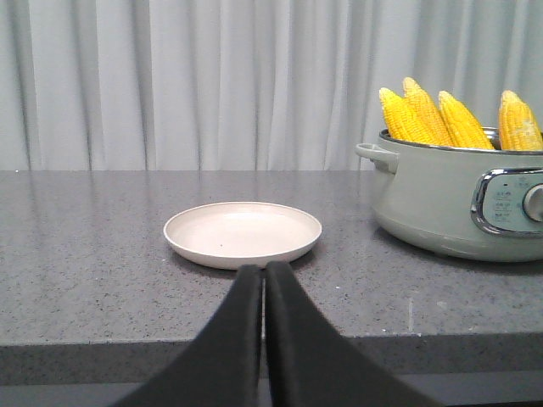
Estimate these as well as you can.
### How far must the arm move sideways so the gripper is aligned with the white plate at column 223, row 235? Answer in millimetres. Roughly is fine.
left 45

### Along the line the hand is pointing, how far ahead of the fingertips does the white plate at column 223, row 235 lie? Answer in millimetres. Roughly is fine. Just the number.
386

